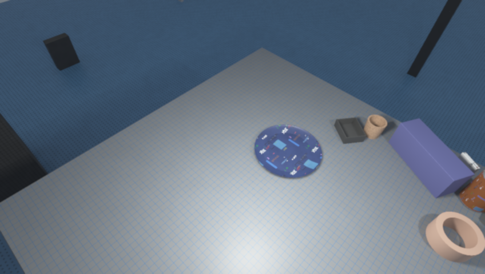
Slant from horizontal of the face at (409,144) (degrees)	90
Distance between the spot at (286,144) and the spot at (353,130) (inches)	9.2
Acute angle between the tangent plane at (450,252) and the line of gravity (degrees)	0
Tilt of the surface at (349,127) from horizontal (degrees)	0
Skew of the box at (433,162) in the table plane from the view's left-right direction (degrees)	72
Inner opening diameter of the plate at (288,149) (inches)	7.8
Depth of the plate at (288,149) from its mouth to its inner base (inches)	0.4
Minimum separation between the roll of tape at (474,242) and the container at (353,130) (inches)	11.3
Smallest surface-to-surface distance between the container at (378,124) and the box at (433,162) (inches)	1.1
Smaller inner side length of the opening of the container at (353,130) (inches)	2.4
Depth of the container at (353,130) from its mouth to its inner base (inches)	1.0
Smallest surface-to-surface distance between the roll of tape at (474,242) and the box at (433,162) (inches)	2.5
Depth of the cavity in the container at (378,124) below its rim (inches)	2.0
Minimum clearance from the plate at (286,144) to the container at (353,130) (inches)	3.2
